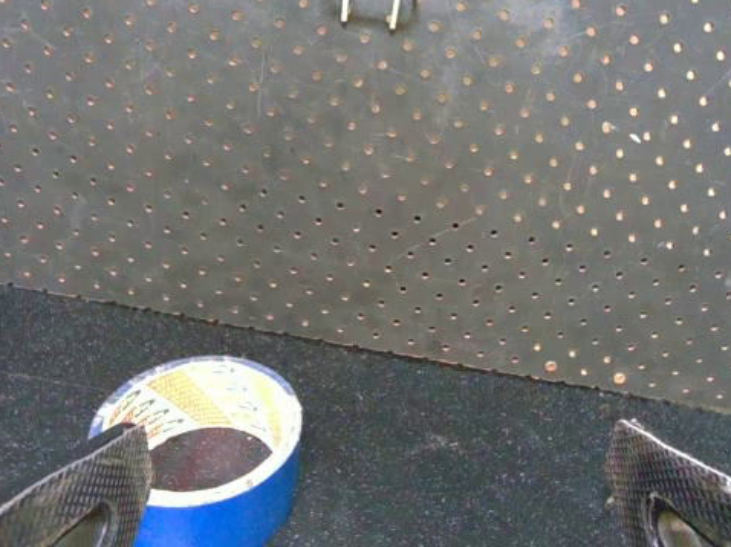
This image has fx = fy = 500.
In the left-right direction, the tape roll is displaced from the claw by 0.099 m left.
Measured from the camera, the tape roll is 0.263 m away.
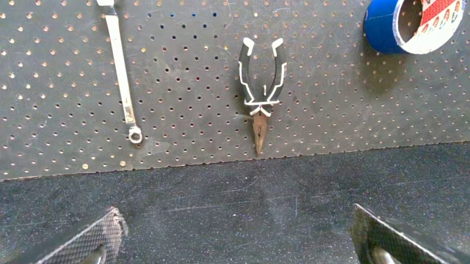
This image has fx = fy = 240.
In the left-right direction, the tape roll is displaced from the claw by 0.233 m right.
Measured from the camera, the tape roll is 0.331 m away.
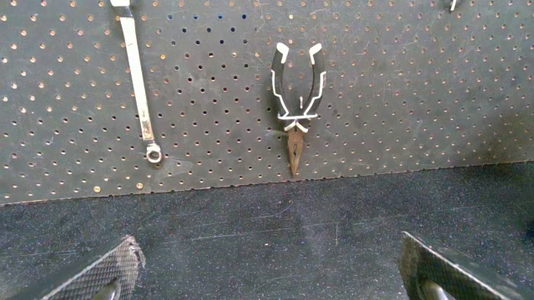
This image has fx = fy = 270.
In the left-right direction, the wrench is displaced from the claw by 0.148 m left.
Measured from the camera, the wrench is 0.342 m away.
